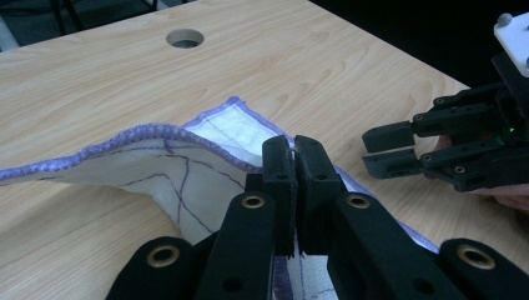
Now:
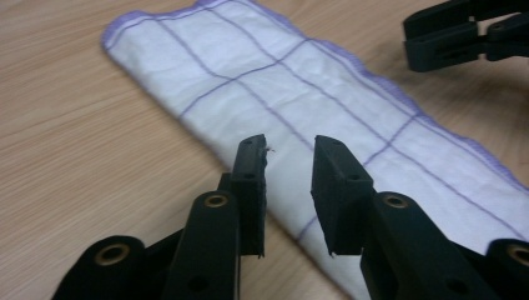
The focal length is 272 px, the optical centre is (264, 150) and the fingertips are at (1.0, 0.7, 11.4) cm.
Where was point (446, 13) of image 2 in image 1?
[393, 133]
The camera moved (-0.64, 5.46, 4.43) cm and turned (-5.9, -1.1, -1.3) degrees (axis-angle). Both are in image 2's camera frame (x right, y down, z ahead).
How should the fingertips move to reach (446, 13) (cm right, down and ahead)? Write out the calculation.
Match in image 1: (393, 133)
Lens distortion: small
Without the rotation = (393, 133) rotated by (5.9, 1.1, 1.3) degrees = (402, 107)
Shift in y = 107 - 13 = 94 px
Pixels from centre = 107 - 150 = -43 px
Depth = (focal length * move down - pixels from centre * move ahead) / shift = (272 * 5.46 - (-43) * 4.43) / 94 = (1485.12 - (-190.49)) / 94 = 1675.61 / 94 = 17.8 cm
Right of the camera = (x - centre x) * depth / focal length = (446 - 264) * 17.8 / 272 = 11.9 cm
Down from the camera = (y - centre y) * depth / focal length = (13 - 150) * 17.8 / 272 = -9.0 cm
From the fingertips = (right, down, depth) - fingertips = (11.9, -9.0, 17.8) - (1.0, 0.7, 11.4) = (10.9, -9.7, 6.4) cm
Between the fingers? no
